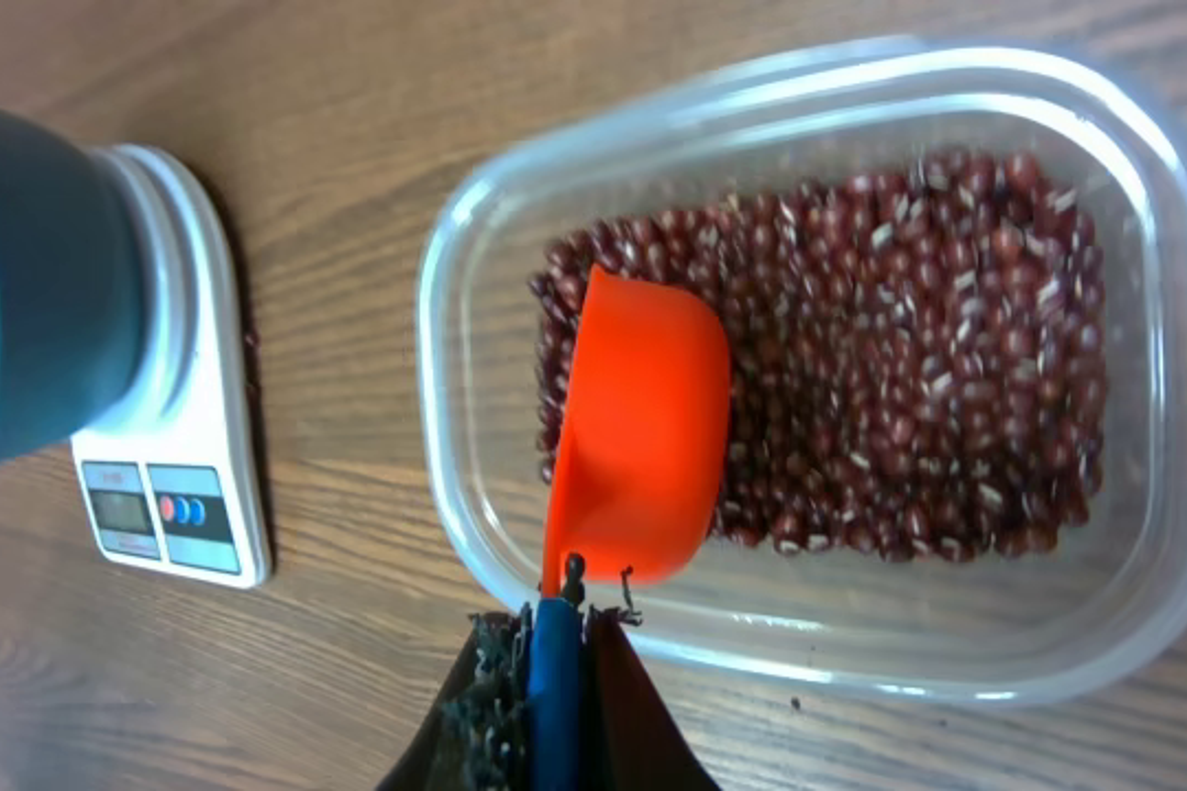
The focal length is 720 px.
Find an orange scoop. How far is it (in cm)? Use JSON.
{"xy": [638, 469], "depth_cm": 12.2}
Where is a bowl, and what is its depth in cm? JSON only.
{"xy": [990, 633], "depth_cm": 18.6}
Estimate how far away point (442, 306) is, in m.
0.181
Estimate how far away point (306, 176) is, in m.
0.316
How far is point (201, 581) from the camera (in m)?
0.390
